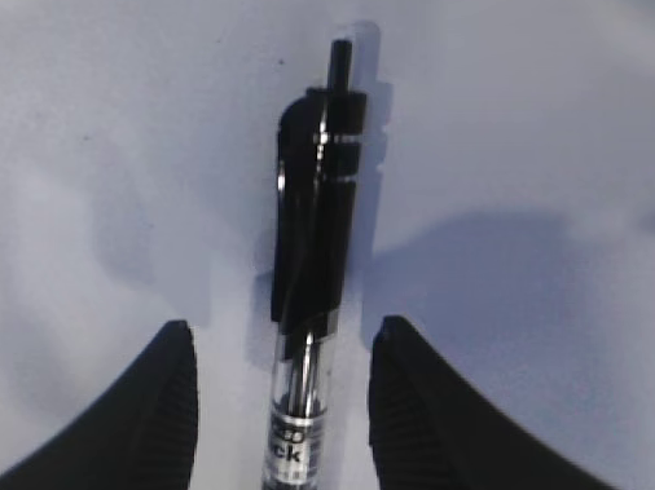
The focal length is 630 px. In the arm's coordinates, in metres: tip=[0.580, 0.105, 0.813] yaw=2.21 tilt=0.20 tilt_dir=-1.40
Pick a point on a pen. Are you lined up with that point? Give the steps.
Pen: pixel (321, 126)
Where the gripper would land: (280, 330)
Error right in the picture ≈ 0.007 m
Error up in the picture ≈ 0.040 m
Picture right, in the arm's axes = (cos(yaw), sin(yaw)) = (cos(2.21), sin(2.21)) = (-0.597, 0.803)
Picture up, in the arm's axes = (-sin(yaw), cos(yaw)) = (-0.803, -0.597)
Move = error right · picture right + error up · picture up = 0.007 · (-0.597, 0.803) + 0.040 · (-0.803, -0.597) = (-0.036, -0.018) m
New position = tip + move = (0.580, 0.105) + (-0.036, -0.018) = (0.544, 0.087) m
Distance to move = √((-0.036)² + (-0.018)²) = 0.040 m
Lined up (within 0.02 m)? 0.040 ≥ 0.02, so no
